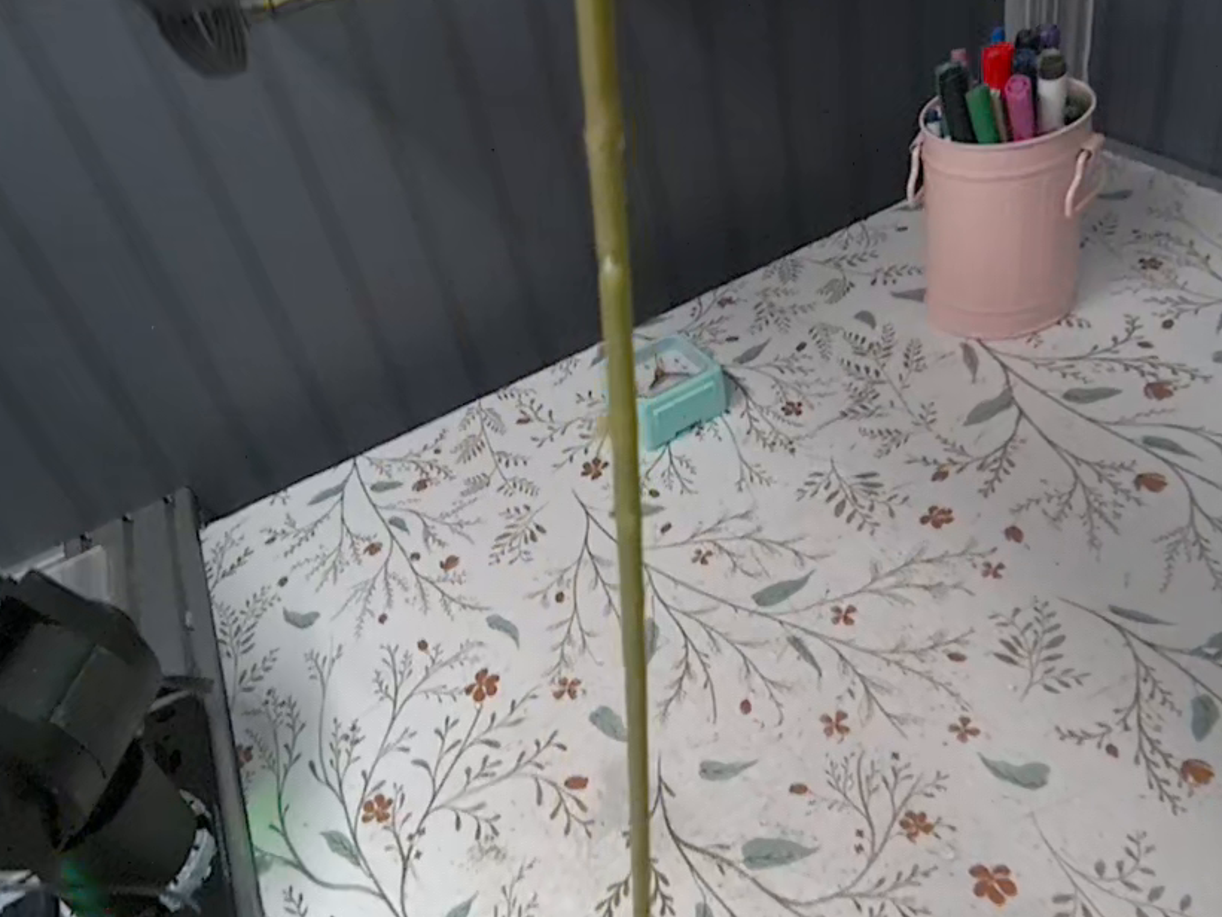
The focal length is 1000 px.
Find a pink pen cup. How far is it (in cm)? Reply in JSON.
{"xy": [1002, 195], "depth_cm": 57.0}
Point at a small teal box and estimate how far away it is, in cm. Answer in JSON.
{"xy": [685, 387], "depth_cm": 61.4}
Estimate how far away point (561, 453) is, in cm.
64.3
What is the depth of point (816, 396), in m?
0.63
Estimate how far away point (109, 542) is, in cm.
68.8
